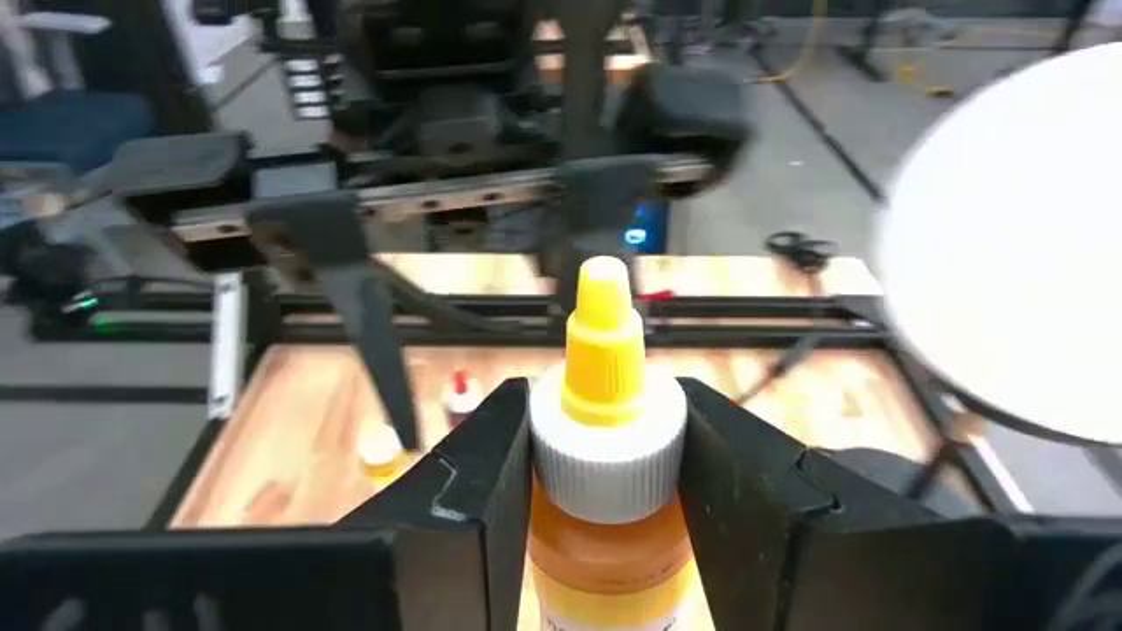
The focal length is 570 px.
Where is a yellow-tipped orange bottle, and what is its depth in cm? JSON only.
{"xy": [609, 540], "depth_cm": 9.3}
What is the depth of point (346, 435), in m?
0.573
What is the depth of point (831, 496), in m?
0.062
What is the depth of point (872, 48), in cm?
438.5
